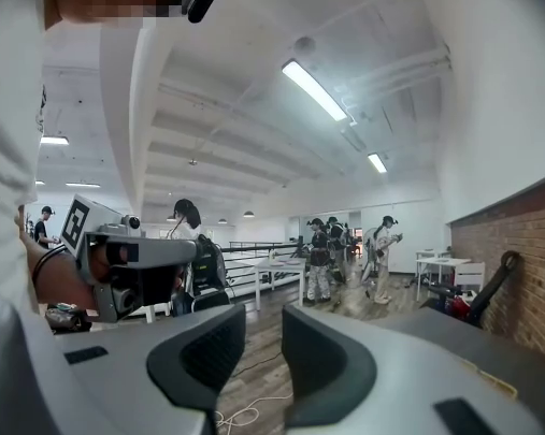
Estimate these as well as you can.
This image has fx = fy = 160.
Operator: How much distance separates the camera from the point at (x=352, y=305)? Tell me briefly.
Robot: Maybe 8.1 feet.
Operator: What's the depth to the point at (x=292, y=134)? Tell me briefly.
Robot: 11.1 feet from the camera.
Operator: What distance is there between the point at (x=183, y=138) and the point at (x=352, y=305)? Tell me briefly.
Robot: Just about 16.1 feet.
